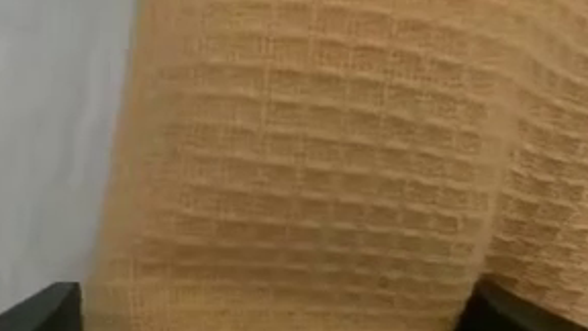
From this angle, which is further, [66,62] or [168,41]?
[66,62]

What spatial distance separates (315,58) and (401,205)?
2.1 cm

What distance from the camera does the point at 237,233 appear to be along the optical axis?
0.082m

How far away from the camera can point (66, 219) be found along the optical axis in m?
0.108

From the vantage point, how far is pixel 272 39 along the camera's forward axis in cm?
8.0

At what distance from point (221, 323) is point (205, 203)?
1.6 centimetres

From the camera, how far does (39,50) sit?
0.110 m

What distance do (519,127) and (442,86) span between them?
0.050 feet

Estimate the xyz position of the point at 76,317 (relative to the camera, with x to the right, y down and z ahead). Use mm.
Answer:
(-33, 23, 96)

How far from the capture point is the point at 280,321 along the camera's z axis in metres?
0.085

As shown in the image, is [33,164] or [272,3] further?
[33,164]

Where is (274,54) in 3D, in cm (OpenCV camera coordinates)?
(-0.3, -1.3, 8.0)

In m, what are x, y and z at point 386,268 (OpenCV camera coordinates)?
(0.012, 0.013, 0.087)

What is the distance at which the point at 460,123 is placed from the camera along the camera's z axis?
87 mm

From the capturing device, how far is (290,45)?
0.080 metres

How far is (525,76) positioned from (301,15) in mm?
32

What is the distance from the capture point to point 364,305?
0.289 feet

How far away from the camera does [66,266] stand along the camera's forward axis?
108mm

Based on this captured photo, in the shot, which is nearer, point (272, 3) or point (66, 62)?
point (272, 3)

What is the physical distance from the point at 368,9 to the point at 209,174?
0.027 m
